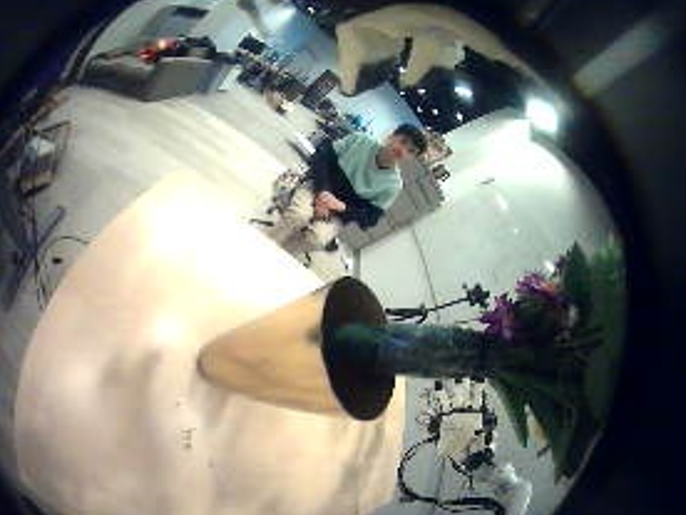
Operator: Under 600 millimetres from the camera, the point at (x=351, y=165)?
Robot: no
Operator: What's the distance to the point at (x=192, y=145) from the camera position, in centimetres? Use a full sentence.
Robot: Along the camera's viewing axis, the point at (x=192, y=145) is 124.3 centimetres out.
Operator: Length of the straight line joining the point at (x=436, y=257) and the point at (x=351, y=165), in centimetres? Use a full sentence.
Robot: The direct distance between the point at (x=436, y=257) and the point at (x=351, y=165) works out to 123.6 centimetres.
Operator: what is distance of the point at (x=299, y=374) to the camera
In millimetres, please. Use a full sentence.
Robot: The depth of the point at (x=299, y=374) is 89 millimetres.
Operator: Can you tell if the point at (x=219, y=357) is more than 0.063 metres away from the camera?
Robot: yes
